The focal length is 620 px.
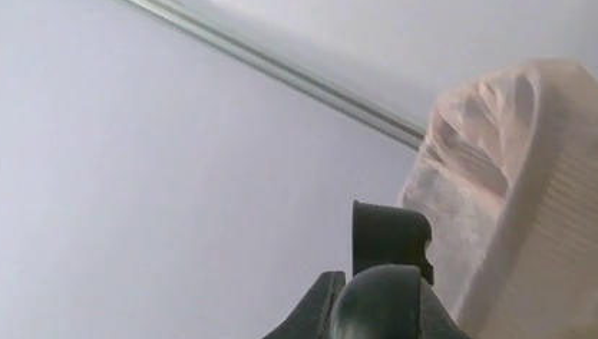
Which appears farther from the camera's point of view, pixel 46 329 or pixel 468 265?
pixel 46 329

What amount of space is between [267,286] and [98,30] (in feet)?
1.48

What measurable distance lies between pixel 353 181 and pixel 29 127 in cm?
47.1

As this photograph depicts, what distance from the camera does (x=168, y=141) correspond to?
0.95 meters

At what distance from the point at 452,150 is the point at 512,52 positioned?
0.22 m

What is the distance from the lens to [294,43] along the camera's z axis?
3.050 feet

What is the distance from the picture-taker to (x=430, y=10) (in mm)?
692

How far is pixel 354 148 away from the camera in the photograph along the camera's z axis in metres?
0.99

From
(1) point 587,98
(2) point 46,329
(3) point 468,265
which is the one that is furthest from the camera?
(2) point 46,329

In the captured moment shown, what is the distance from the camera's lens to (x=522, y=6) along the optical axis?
609 millimetres

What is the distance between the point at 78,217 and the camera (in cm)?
91.6

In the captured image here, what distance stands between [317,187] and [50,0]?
0.47 metres

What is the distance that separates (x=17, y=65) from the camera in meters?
0.95

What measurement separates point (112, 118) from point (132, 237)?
17.6cm

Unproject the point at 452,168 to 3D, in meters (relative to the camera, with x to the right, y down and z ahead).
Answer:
(0.137, -0.001, 0.539)

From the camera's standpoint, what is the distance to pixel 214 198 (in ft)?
3.11

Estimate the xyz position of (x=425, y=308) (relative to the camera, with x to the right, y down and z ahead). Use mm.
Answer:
(24, 26, 112)

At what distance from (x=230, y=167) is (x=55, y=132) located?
24.6cm

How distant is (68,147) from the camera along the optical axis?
0.93 meters

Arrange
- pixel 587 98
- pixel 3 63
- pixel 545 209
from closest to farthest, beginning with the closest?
1. pixel 545 209
2. pixel 587 98
3. pixel 3 63

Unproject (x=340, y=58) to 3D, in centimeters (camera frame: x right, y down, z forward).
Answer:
(6.3, -15.7, 89.9)

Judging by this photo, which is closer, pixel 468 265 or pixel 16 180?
pixel 468 265
